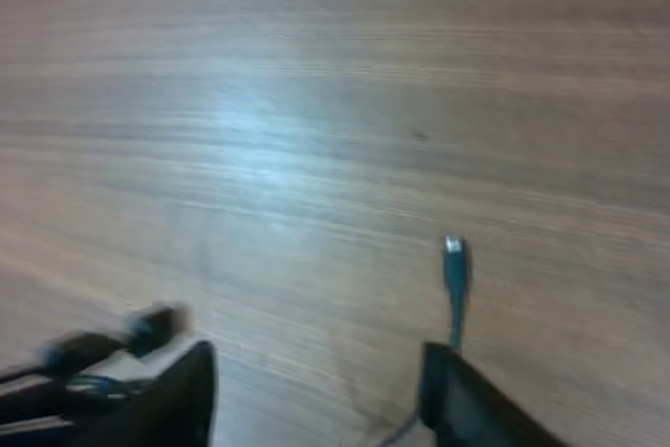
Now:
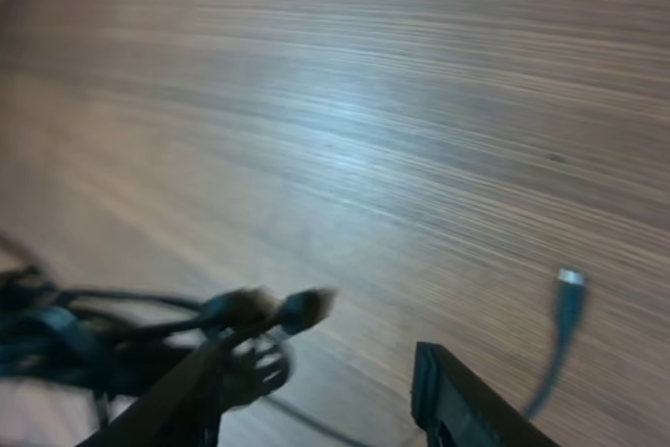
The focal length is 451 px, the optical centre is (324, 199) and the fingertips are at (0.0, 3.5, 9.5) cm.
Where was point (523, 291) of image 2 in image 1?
[411, 266]
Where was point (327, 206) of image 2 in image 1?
[218, 218]
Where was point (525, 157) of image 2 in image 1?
[392, 139]
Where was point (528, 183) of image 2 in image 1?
[398, 163]
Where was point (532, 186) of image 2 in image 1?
[402, 165]
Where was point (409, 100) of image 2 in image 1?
[279, 101]
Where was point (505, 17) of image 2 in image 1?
[356, 11]
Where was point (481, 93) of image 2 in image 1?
[344, 85]
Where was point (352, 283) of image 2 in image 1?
[254, 289]
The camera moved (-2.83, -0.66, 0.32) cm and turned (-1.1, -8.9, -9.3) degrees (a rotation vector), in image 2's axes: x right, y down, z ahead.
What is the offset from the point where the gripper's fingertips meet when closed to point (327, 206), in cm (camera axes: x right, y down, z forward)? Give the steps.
Match in image 1: (218, 218)
Lens distortion: small
Without the rotation = (218, 218) rotated by (1.1, 8.9, 9.3) degrees = (289, 198)
Shift in x = 289 - 327 = -38 px
Pixels from centre = 289 - 324 = -35 px
Depth = (focal length * move right - pixels from centre * move ahead) / shift = (451 * (-2.83) - (-35) * 0.32) / (-38) = (-1276.33 - (-11.2)) / (-38) = -1265.13 / (-38) = 33.3 cm
Right of the camera = (x - centre x) * depth / focal length = (327 - 324) * 33.3 / 451 = 0.2 cm
Down from the camera = (y - centre y) * depth / focal length = (206 - 199) * 33.3 / 451 = 0.5 cm
Offset = (right, down, depth) - fingertips = (0.2, 0.5, 33.3) - (0.0, 3.5, 9.5) = (0.2, -3.0, 23.8) cm
If I closed now, would that point be between the fingertips? no
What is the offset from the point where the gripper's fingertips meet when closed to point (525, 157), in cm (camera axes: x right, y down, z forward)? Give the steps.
Match in image 1: (392, 139)
Lens distortion: small
Without the rotation = (392, 139) rotated by (1.1, 8.9, 9.3) degrees = (476, 146)
Shift in x = 476 - 525 = -49 px
Pixels from centre = 476 - 324 = 152 px
Depth = (focal length * move right - pixels from centre * move ahead) / shift = (451 * (-2.83) - 152 * 0.32) / (-49) = (-1276.33 - 48.64) / (-49) = -1324.97 / (-49) = 27.0 cm
Right of the camera = (x - centre x) * depth / focal length = (525 - 324) * 27.0 / 451 = 12.0 cm
Down from the camera = (y - centre y) * depth / focal length = (157 - 199) * 27.0 / 451 = -2.5 cm
Offset = (right, down, depth) - fingertips = (12.0, -2.5, 27.0) - (0.0, 3.5, 9.5) = (12.0, -6.0, 17.5) cm
If I closed now, would that point be between the fingertips? no
